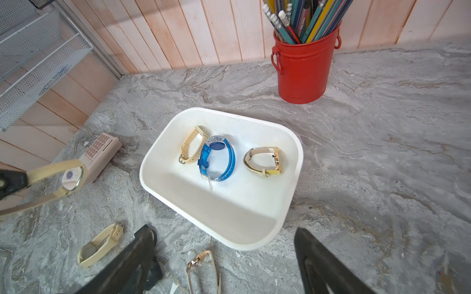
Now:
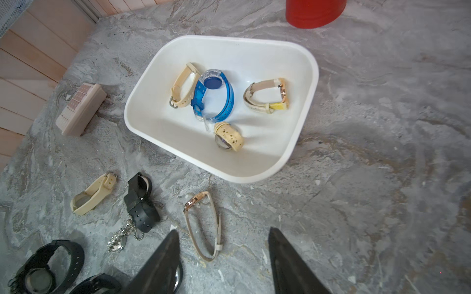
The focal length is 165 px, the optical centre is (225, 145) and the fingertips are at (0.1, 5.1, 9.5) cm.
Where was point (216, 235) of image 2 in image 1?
out of view
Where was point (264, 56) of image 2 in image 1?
[260, 130]
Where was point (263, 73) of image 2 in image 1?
[260, 141]
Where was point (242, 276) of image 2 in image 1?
out of view
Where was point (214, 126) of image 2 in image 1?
[217, 185]
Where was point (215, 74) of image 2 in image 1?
[219, 140]
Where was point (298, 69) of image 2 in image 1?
[288, 144]
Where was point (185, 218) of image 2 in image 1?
[187, 277]
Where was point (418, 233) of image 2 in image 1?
out of view
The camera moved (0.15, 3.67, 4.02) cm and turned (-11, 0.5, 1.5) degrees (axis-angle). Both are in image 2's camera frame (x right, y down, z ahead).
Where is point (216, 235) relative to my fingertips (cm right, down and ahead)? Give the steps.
Match in image 1: out of view, so can't triangulate
Depth ≈ 20.6 cm
Right of the camera ≈ -1.2 cm
Down from the camera ≈ 10.6 cm
From the fingertips = (right, down, depth) - fingertips = (-1.2, 10.6, 20.6) - (0.1, 5.1, 9.5) = (-1.3, 5.5, 11.1) cm
Would closing now pinch that exact spot? no
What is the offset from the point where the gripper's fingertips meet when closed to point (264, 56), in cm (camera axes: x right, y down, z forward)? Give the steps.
Match in image 1: (260, 130)
Lens distortion: small, but non-square pixels can throw off triangulation
Depth ≈ 22.0 cm
Right of the camera ≈ 5.1 cm
Down from the camera ≈ -11.1 cm
From the fingertips = (right, down, depth) - fingertips = (5.1, -11.1, 22.0) - (0.1, 5.1, 9.5) = (5.0, -16.2, 12.5) cm
Would closing now pinch that exact spot? no
